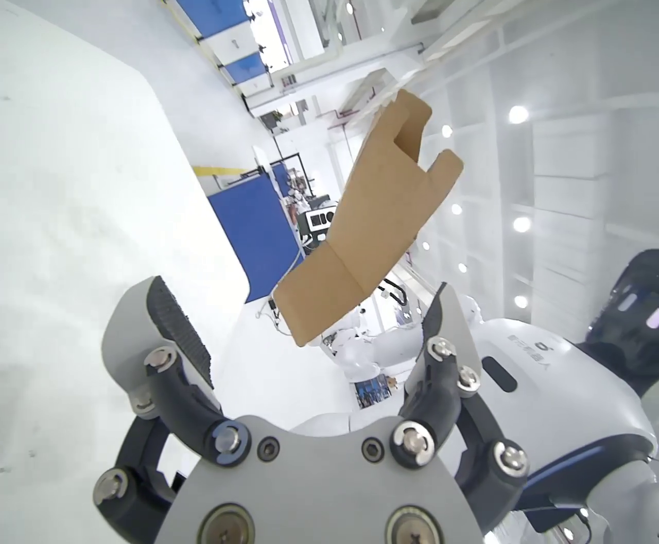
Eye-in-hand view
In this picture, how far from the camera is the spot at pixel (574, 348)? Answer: 36.6 cm.
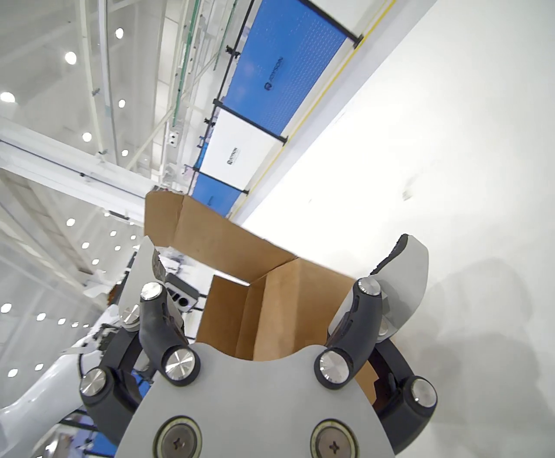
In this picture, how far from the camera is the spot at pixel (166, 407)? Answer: 4.9 cm.
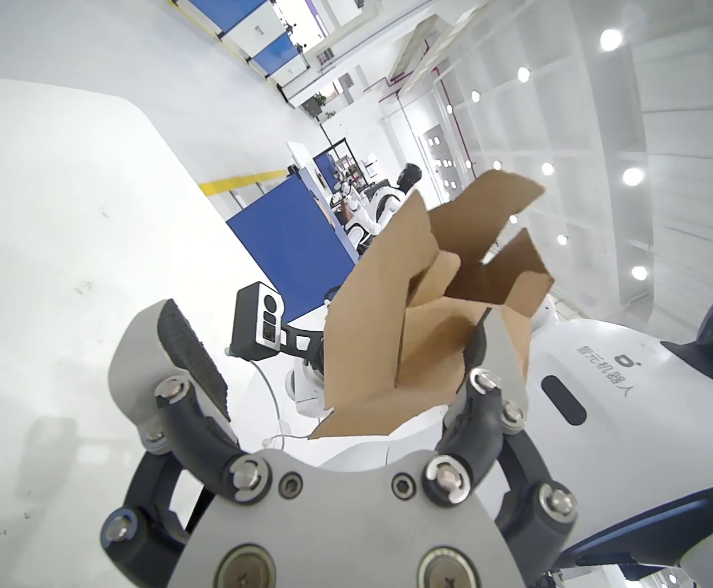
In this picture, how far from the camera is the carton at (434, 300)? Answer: 11.3 cm.
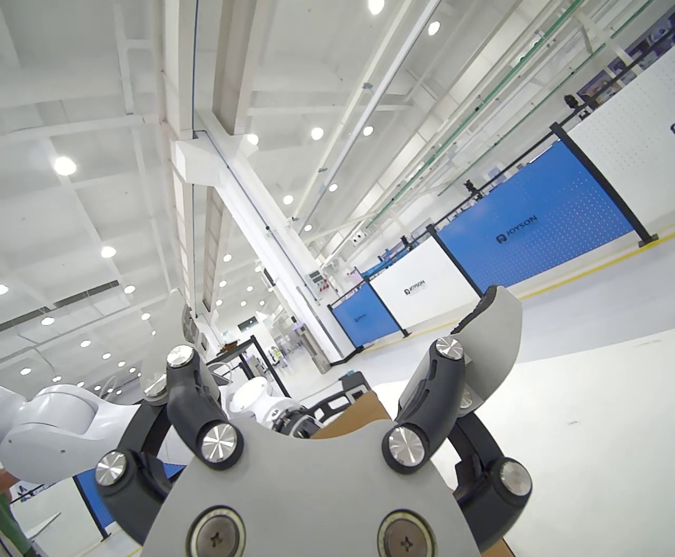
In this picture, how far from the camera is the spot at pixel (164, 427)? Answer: 8.0 cm.
